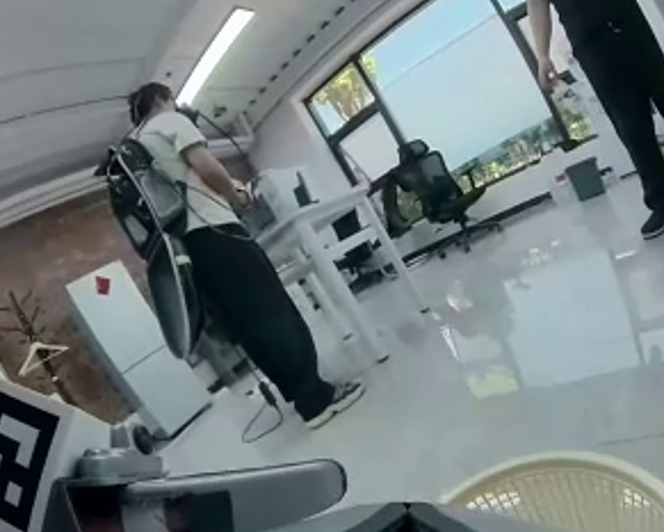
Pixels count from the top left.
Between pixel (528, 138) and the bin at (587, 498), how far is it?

Around 3.80 m.

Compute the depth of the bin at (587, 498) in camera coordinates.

Around 0.21 m.

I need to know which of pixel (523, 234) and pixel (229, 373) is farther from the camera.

Pixel (229, 373).

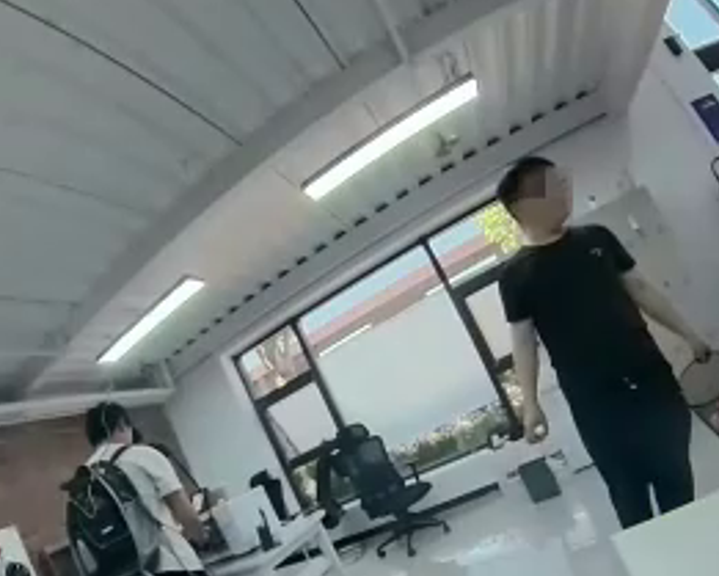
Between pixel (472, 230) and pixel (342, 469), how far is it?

Around 2.62 m.

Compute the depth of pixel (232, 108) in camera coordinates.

Around 2.24 m.

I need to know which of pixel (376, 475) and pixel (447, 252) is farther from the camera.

Pixel (447, 252).

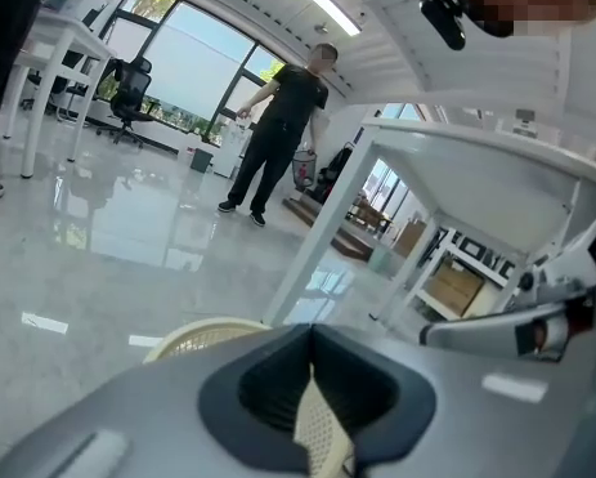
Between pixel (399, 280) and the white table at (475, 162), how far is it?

Around 0.89 m.

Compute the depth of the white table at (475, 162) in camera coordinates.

Around 0.25 m.

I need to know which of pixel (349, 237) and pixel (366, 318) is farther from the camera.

Pixel (349, 237).

